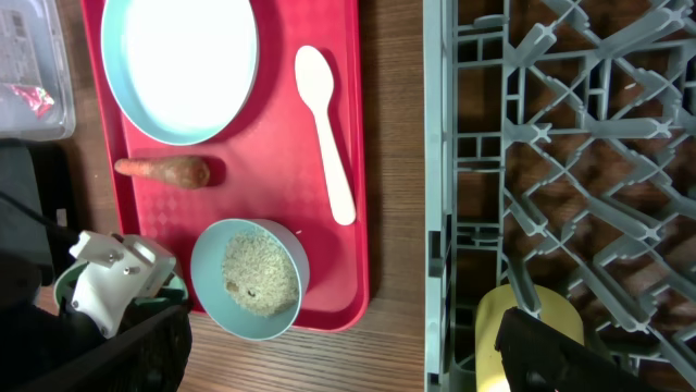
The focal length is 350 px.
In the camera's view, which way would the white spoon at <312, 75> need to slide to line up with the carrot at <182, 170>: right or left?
left
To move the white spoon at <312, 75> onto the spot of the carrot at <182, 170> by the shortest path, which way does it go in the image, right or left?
left
